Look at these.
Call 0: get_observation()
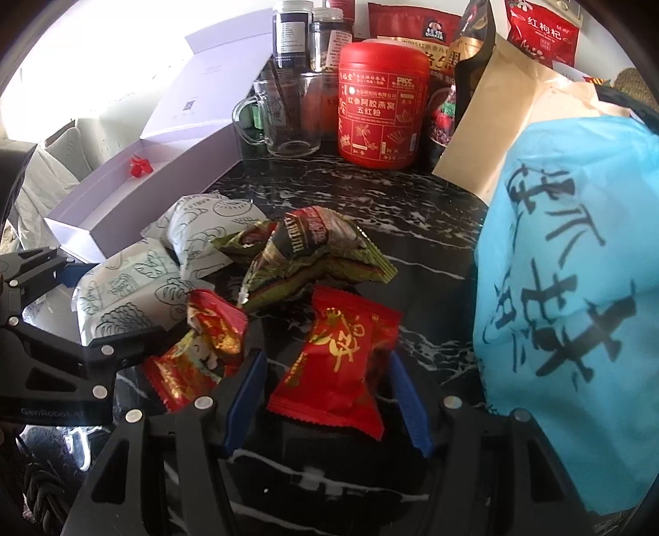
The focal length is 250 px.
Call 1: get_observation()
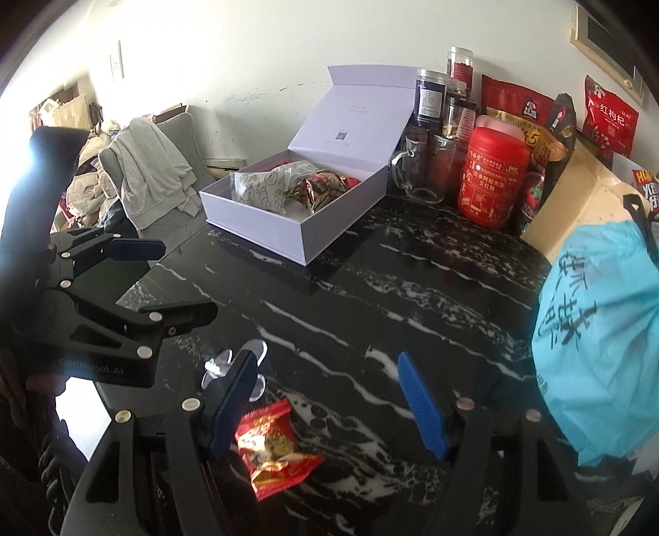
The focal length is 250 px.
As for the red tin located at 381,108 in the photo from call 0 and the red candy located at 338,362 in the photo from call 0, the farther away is the red tin.
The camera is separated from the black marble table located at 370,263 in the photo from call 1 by 299 mm.
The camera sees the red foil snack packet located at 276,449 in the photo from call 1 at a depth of 143 mm.
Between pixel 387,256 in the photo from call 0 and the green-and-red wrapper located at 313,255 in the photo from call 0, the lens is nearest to the green-and-red wrapper located at 313,255 in the photo from call 0.
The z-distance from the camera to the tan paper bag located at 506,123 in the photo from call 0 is 174 mm.
